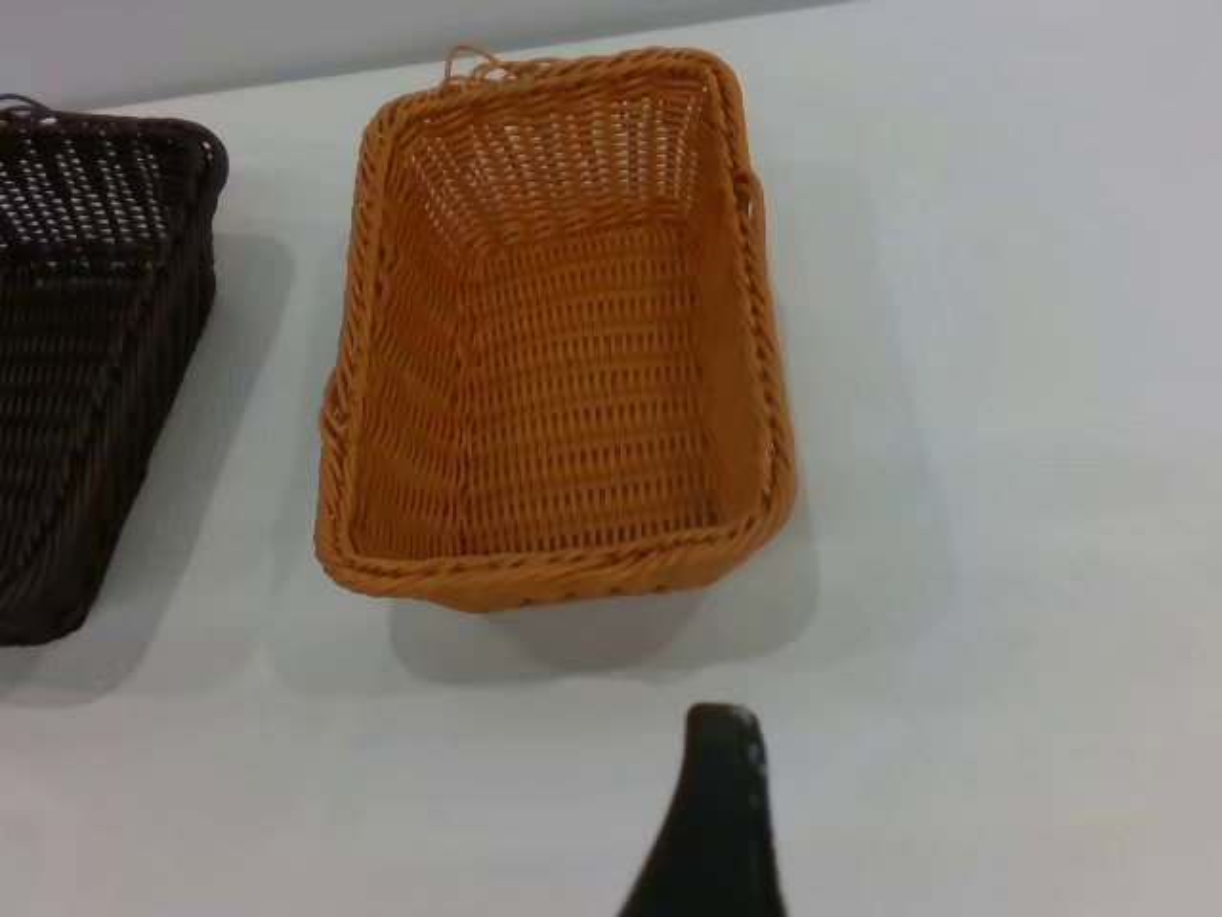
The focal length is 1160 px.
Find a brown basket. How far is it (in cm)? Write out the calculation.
Location: (558, 421)
Edges: (342, 329), (776, 329)
Apparent size = 776 - 342 = 434 px
Physical size ≈ 19.7 cm
Depth = focal length × physical size / apparent size = 1160 × 19.7 / 434 = 52.7 cm
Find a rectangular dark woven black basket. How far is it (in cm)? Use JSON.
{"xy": [107, 199], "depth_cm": 67.9}
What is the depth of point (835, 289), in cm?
61.1
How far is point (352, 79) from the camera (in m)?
0.777
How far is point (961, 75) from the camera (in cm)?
68.4
